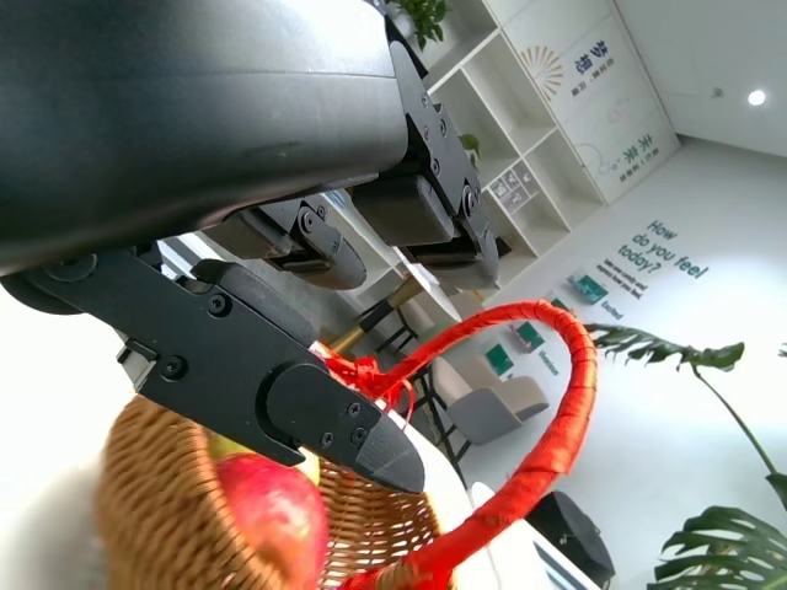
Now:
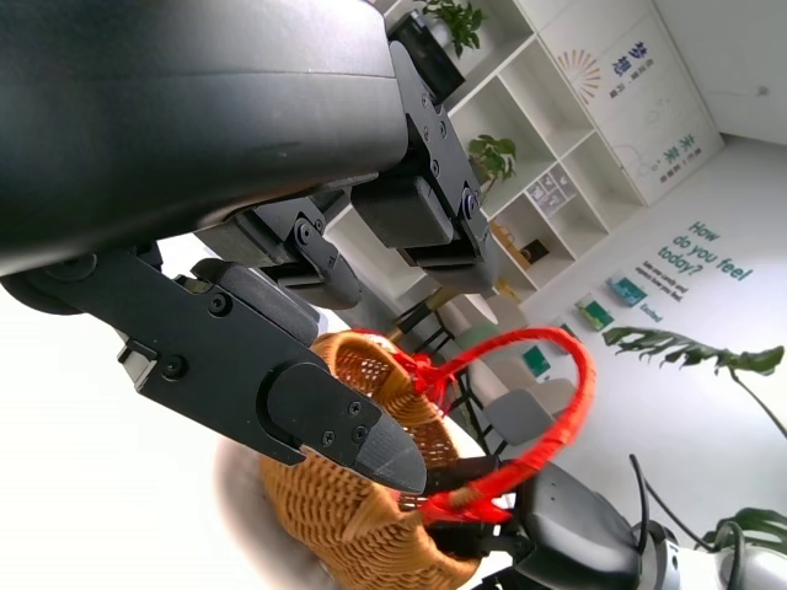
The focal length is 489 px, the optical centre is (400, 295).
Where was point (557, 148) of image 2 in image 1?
[520, 145]
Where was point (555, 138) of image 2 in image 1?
[518, 134]
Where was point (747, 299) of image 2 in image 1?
[703, 296]
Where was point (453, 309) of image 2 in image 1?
[415, 306]
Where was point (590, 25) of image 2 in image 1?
[553, 21]
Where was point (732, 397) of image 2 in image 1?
[690, 393]
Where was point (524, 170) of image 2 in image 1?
[487, 166]
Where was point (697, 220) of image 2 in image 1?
[655, 219]
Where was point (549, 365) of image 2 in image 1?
[512, 363]
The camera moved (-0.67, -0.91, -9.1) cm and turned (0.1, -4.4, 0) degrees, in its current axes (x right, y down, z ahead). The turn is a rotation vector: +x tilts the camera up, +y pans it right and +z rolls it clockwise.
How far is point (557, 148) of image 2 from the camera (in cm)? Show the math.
Same point in image 1: (520, 145)
Lens distortion: small
Without the rotation = (520, 145) rotated by (-0.1, 4.4, 0) degrees = (561, 143)
Parallax in y = 143 - 148 = -5 px, too small to triangulate
Estimated depth: about 364.8 cm
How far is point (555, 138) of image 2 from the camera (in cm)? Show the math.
Same point in image 1: (518, 134)
Lens distortion: small
Without the rotation = (518, 134) rotated by (-0.1, 4.4, 0) degrees = (558, 131)
Parallax in y = 131 - 138 = -7 px, too small to triangulate
Estimated depth: about 371.1 cm
